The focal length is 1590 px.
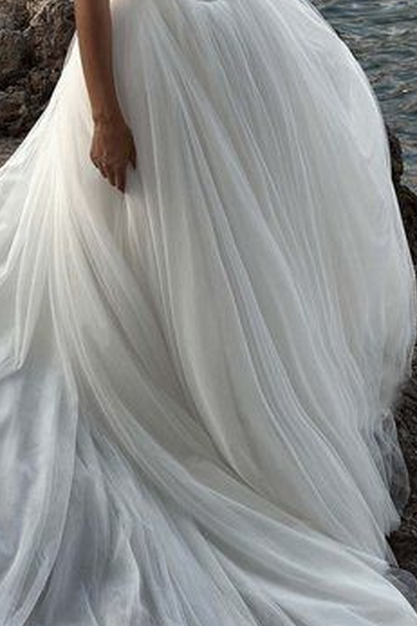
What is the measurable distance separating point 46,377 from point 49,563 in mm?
650

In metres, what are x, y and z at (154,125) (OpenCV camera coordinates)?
(-0.15, -0.51, 4.27)

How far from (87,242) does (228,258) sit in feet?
1.30

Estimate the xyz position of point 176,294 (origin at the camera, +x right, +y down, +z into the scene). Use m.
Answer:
(-0.09, -0.05, 4.26)

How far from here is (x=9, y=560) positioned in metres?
3.85

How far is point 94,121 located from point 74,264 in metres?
0.40

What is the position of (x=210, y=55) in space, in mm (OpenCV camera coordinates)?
(5, -707, 4335)

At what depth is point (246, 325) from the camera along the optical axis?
426 centimetres

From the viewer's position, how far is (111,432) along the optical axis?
4223 millimetres

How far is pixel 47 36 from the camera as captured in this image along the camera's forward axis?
782 cm

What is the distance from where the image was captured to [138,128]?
4297 mm

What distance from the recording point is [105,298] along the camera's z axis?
4327mm

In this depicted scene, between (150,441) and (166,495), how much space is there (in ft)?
0.55

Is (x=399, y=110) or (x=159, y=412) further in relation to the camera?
(x=399, y=110)

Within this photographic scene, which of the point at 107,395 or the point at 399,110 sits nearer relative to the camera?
the point at 107,395

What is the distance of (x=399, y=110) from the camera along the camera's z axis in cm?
1001

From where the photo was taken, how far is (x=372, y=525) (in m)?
4.37

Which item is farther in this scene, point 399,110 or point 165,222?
point 399,110

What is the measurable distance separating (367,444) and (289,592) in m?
0.83

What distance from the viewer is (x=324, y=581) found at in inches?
157

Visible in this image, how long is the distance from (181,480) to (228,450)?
165 mm
